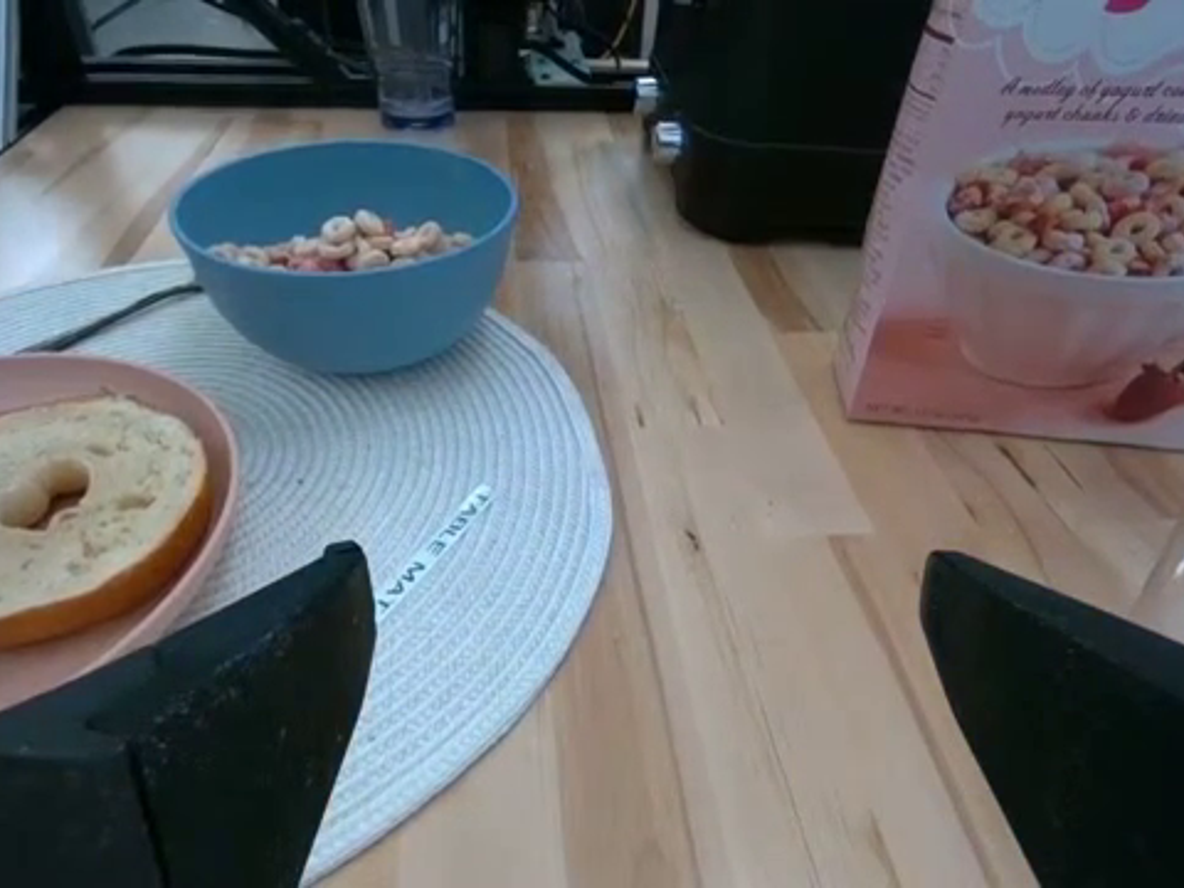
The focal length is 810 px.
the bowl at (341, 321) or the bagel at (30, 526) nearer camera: the bagel
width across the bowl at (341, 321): 13 cm
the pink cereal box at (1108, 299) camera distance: 31 cm
